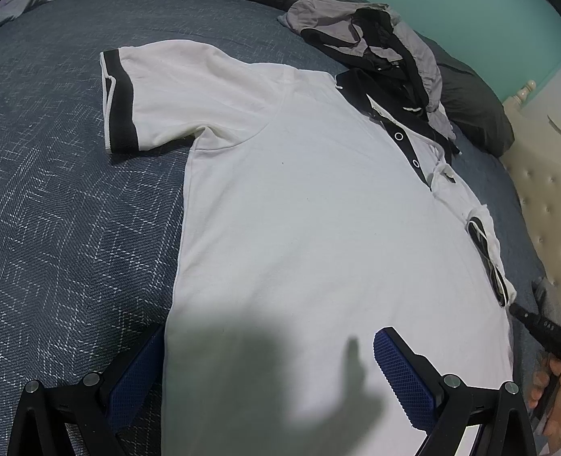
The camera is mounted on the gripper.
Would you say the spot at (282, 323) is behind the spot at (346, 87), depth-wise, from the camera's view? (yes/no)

No

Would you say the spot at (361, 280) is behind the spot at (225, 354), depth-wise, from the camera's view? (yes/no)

Yes

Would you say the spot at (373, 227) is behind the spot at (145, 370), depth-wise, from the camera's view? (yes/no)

Yes

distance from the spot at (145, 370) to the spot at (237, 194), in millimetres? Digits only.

106

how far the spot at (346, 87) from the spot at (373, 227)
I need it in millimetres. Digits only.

246

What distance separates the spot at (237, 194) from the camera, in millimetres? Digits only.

145

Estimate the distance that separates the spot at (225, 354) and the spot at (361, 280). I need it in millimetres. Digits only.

99

